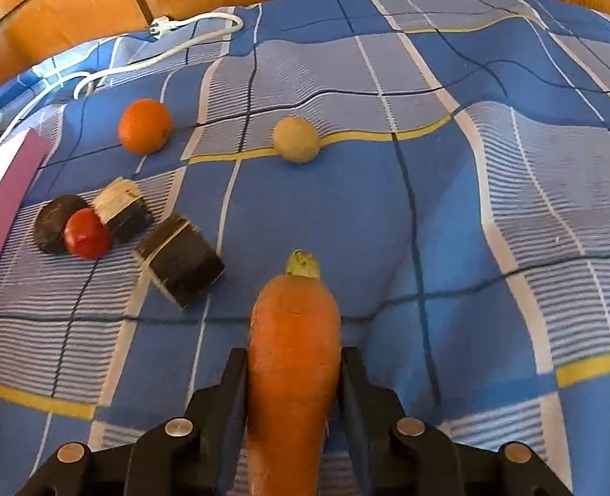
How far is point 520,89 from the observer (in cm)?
19.2

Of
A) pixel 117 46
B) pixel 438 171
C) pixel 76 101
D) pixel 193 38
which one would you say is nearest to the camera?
pixel 438 171

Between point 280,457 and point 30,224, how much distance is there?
0.25 m

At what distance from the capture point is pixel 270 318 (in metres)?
0.11

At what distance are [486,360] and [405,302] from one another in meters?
0.04

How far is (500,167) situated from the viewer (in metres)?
0.16

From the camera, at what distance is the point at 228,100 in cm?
25.2

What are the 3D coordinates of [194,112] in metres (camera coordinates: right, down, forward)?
(-0.083, -0.103, 0.252)

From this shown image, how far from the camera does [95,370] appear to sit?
137 mm

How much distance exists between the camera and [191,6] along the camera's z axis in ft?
1.28

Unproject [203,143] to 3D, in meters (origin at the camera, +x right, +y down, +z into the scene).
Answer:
(-0.067, -0.070, 0.227)

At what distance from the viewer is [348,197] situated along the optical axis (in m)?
0.17

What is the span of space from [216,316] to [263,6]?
38.7 cm

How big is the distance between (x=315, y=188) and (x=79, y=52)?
18.84 inches

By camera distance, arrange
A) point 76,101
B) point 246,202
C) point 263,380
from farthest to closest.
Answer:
point 76,101 > point 246,202 > point 263,380

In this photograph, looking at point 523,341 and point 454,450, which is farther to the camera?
point 523,341

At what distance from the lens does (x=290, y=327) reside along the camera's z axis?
102 millimetres

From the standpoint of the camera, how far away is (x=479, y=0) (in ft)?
1.02

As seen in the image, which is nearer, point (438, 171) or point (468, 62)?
point (438, 171)

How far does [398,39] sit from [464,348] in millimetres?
266

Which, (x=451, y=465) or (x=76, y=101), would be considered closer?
(x=451, y=465)

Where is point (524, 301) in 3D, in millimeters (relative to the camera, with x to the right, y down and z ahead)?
(82, 19, 116)

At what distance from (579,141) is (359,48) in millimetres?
185
